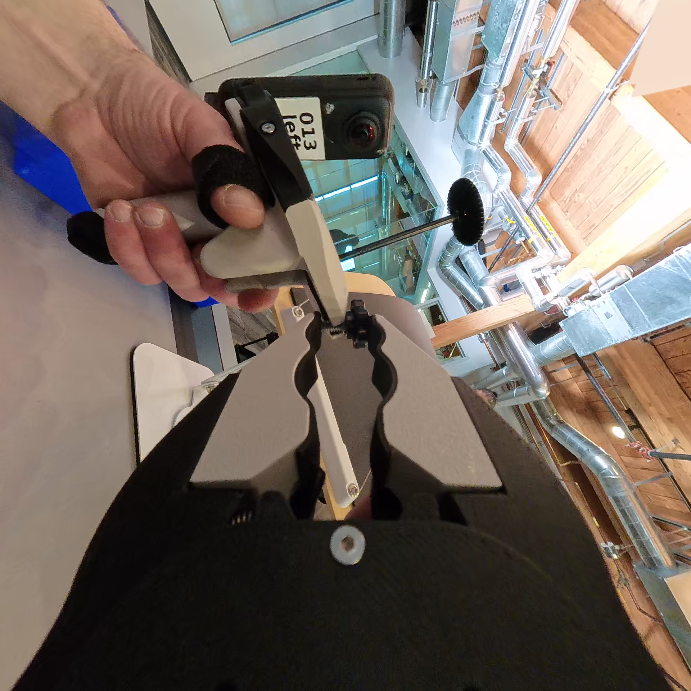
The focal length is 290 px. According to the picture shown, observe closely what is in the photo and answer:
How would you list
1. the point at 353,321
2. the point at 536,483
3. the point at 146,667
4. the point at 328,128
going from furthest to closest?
the point at 328,128 > the point at 353,321 > the point at 536,483 > the point at 146,667

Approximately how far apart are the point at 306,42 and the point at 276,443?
5905 mm

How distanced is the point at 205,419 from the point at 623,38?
3.423 meters

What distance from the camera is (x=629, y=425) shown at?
3.023 meters

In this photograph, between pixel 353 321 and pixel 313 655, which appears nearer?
pixel 313 655

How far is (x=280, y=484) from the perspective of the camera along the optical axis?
6.8 centimetres

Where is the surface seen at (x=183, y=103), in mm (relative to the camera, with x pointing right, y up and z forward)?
(-78, 117, 140)

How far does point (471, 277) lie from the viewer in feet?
11.882

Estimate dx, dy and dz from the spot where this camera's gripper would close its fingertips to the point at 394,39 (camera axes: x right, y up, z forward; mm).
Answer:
(636, 3982, 3633)

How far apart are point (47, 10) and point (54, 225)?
198 mm

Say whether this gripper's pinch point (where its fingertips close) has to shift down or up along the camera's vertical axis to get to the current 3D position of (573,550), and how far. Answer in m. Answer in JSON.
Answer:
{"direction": "down", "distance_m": 0.052}

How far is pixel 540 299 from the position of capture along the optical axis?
247.2 centimetres

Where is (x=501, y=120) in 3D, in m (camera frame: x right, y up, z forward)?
(1.426, 2.057, 2.649)

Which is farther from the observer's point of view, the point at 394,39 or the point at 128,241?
the point at 394,39

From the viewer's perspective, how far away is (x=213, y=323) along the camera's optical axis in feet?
1.744

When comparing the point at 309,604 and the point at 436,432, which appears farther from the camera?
the point at 436,432

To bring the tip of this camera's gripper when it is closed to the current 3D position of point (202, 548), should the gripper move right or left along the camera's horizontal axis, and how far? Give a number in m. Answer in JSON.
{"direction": "left", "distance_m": 0.025}

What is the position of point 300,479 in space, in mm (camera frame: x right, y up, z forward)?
(-11, -34, 73)

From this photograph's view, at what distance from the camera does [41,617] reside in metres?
0.169

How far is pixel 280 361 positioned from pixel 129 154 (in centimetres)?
14.9

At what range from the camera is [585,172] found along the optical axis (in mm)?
2641

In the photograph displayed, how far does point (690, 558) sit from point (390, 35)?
6785mm

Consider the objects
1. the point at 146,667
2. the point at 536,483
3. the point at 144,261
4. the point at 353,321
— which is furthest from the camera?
the point at 144,261

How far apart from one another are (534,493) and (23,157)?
403 millimetres

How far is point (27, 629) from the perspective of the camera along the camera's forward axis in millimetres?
161

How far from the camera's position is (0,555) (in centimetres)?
16.1

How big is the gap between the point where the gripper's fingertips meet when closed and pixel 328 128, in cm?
13.6
